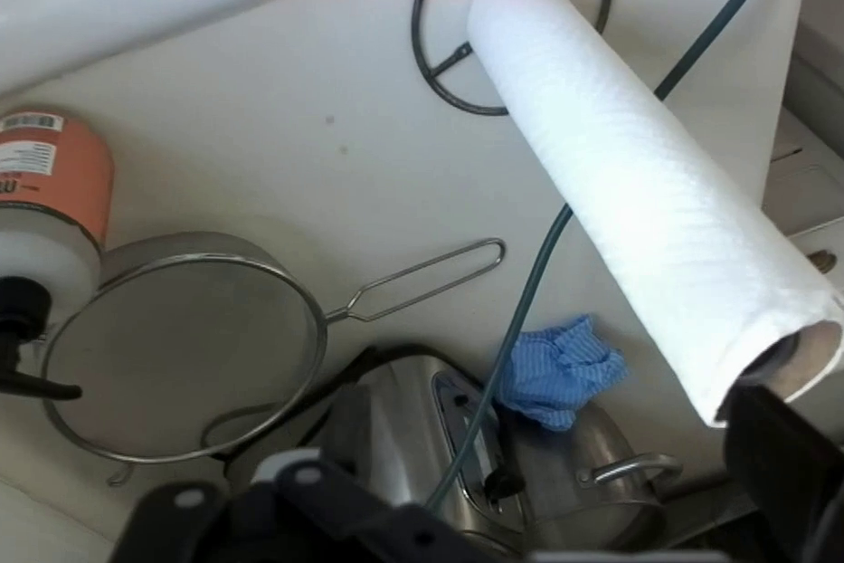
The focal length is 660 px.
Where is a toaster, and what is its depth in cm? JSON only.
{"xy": [403, 417], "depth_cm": 55.8}
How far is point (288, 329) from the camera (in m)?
0.539
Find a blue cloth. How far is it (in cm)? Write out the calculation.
Pixel: (562, 372)
Edges: (513, 411), (594, 333)
Apparent size = √((594 - 513)² + (411 - 333)²) = 112 px
Physical size ≈ 11.0 cm
Distance from the camera = focal length · physical size / apparent size = 660 · 11.0 / 112 = 64.8 cm
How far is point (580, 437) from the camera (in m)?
0.685
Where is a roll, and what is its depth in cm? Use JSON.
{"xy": [621, 173], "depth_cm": 25.7}
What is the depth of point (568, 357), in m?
0.628
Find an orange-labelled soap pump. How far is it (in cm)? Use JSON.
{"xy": [33, 194], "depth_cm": 31.2}
